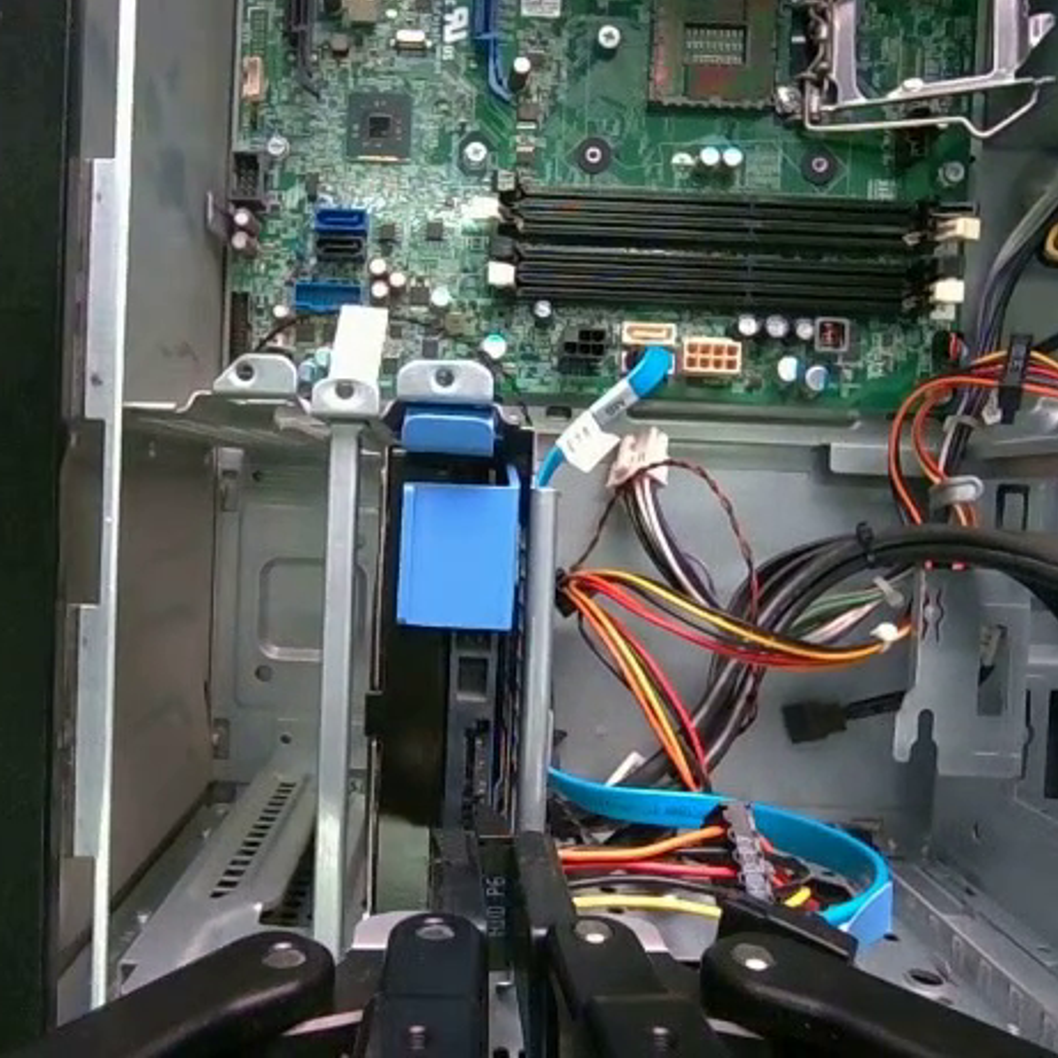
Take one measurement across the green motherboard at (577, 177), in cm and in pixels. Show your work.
Physical span: about 24.1 cm
Edge pixels: (235, 170), (967, 187)
Apparent span = sqrt((967 - 235)^2 + (187 - 170)^2) = 732 px
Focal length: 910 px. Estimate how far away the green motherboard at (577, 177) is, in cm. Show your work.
Distance = focal length * physical span / apparent span = 910 * 24.1 / 732 = 30.0 cm
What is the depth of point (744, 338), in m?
0.294
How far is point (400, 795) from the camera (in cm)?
17.0
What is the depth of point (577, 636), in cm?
32.0
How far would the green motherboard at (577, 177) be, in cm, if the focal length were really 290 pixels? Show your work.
Distance = focal length * physical span / apparent span = 290 * 24.1 / 732 = 9.5 cm
